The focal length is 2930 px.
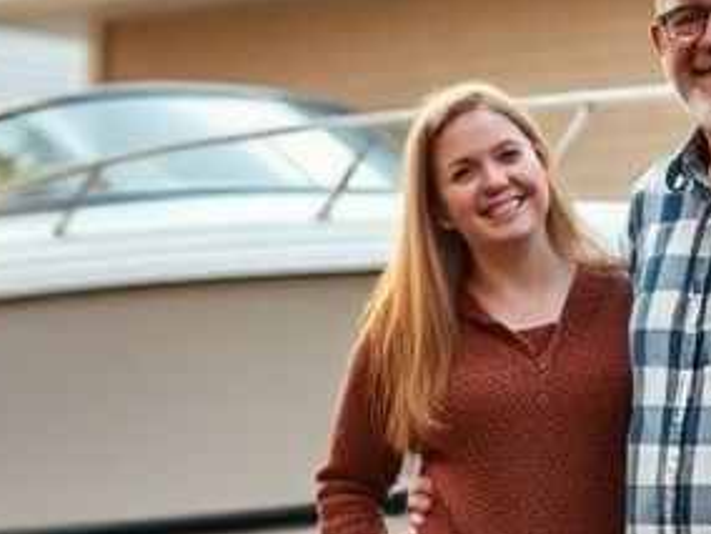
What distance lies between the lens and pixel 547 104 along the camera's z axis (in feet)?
21.9

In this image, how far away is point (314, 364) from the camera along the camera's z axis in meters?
7.31

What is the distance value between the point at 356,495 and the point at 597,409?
0.46 meters

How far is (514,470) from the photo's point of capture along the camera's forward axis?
3932 millimetres

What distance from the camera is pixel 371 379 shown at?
414 cm

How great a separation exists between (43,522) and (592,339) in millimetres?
4346

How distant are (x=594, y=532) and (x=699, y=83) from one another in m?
0.64

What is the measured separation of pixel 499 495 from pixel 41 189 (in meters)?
4.63

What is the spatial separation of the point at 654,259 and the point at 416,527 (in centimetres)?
60

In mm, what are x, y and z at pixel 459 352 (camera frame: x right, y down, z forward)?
(142, 116, 4011)

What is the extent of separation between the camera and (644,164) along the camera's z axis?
12273mm

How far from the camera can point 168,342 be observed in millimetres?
7610

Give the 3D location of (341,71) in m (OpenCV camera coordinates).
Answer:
(-0.07, -0.92, 13.86)

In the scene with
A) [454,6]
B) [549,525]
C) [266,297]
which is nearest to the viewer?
[549,525]

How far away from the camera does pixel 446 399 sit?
157 inches

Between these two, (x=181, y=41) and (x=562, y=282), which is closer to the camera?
(x=562, y=282)

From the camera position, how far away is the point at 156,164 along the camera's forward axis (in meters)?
8.21

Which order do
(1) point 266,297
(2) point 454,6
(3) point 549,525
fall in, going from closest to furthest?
(3) point 549,525 → (1) point 266,297 → (2) point 454,6

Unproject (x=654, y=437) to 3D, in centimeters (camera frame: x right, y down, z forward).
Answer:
(37, 21, 367)

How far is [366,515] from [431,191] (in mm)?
479

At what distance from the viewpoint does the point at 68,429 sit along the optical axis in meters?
7.94

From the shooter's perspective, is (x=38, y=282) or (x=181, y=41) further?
(x=181, y=41)

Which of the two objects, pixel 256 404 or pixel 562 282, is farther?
pixel 256 404
